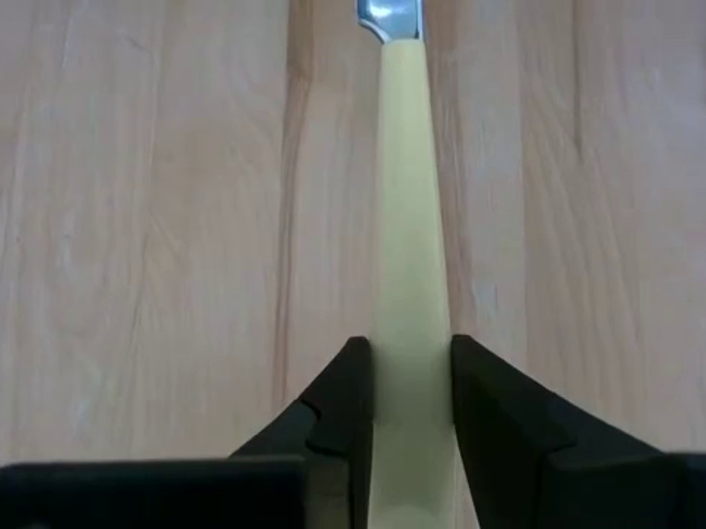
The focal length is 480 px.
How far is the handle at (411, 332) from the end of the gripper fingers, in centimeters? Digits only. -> 1.4
